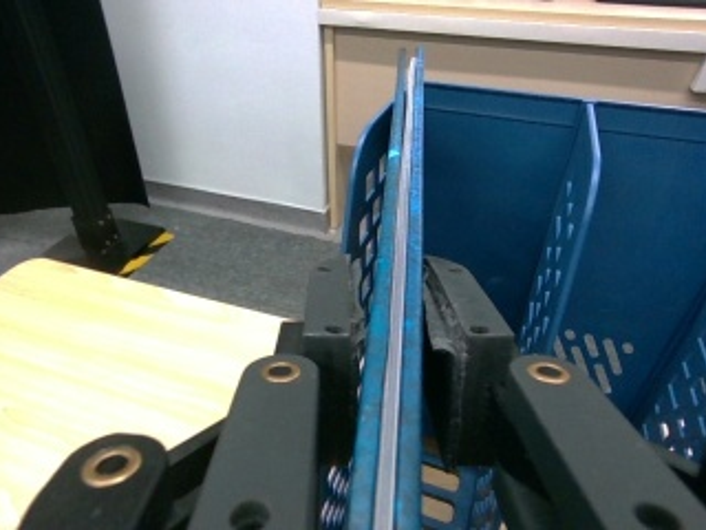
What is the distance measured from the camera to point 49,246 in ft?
5.408

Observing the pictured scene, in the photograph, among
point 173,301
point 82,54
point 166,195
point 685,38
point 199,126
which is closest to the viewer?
point 173,301

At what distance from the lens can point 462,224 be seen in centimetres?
27.0

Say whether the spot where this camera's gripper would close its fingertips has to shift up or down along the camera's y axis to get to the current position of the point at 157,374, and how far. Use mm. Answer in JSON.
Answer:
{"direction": "down", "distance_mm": 94}

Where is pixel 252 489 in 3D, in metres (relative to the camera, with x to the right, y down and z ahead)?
(-0.010, 0.022, 0.047)

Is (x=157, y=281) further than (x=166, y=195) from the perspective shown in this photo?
No

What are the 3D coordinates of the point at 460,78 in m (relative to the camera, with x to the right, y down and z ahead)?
(0.285, -0.499, 1.284)

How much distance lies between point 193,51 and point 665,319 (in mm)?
1534

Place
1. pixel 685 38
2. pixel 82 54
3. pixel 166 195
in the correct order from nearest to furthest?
1. pixel 685 38
2. pixel 82 54
3. pixel 166 195

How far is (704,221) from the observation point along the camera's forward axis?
23.0 centimetres

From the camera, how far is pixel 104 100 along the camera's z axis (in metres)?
1.354

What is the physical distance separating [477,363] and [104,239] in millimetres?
1729

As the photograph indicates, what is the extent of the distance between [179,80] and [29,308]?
1235mm

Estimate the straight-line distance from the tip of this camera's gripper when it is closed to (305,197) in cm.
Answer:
156.8

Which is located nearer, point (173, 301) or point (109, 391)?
point (109, 391)

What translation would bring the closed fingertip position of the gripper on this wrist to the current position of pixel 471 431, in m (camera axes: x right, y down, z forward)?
(0.012, 0.020, -0.037)

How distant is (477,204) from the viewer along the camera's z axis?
0.857 feet

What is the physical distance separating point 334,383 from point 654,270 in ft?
0.776

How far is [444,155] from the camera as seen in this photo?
0.253 meters

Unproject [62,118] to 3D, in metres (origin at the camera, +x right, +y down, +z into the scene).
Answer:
(-0.821, -0.416, 1.328)

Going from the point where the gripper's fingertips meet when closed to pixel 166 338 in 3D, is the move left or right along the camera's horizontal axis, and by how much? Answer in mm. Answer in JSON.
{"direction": "left", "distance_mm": 191}

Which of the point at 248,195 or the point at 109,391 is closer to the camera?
the point at 109,391

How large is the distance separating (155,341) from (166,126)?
55.10 inches

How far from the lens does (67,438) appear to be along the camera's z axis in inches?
14.98

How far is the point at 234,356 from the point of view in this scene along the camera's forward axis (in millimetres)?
453

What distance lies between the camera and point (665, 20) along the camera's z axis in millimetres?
1120

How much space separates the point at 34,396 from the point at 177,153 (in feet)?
4.759
